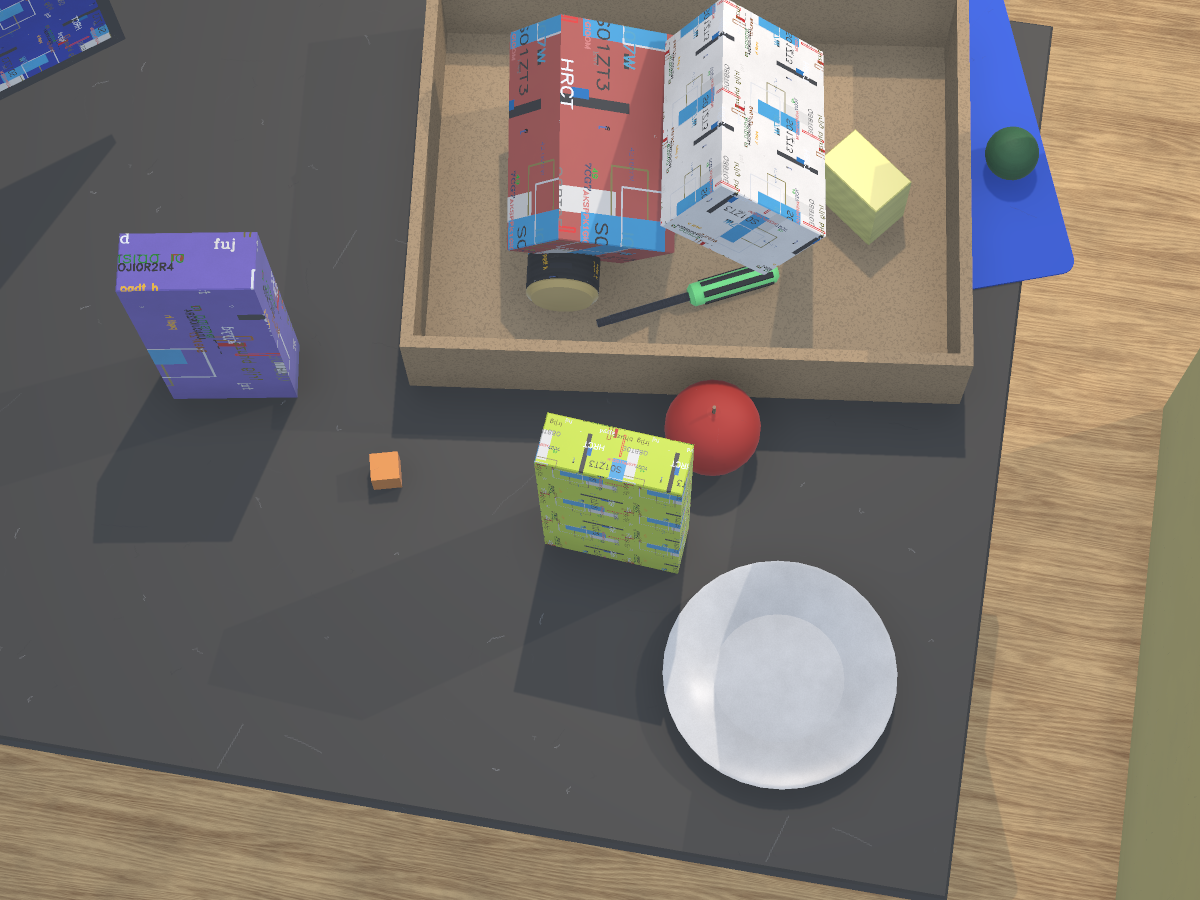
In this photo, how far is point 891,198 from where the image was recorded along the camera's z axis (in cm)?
163.8

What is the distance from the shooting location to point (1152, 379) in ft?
8.07

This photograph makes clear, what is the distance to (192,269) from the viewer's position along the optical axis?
1.48m

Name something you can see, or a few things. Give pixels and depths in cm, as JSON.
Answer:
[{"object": "screwdriver", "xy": [703, 292], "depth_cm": 165.9}, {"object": "ball", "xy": [1012, 153], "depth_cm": 167.4}]

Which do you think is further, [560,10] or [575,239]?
[560,10]

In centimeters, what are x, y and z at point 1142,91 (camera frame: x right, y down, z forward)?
(61.5, -40.7, 257.8)

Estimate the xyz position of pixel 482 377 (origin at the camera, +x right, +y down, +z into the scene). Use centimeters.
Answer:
(-8.5, -5.2, 163.9)

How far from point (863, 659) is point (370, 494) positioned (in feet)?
1.22

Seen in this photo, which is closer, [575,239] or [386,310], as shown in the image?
[575,239]

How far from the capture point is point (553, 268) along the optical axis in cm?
162.9

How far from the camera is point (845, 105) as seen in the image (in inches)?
68.03

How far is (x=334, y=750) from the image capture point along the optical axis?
1573 millimetres

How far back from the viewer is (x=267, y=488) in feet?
5.37

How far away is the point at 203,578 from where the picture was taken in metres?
1.62

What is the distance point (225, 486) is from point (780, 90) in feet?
1.60

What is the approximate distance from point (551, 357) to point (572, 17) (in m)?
0.24

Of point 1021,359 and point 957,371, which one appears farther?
point 1021,359

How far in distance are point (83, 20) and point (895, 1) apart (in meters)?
0.59
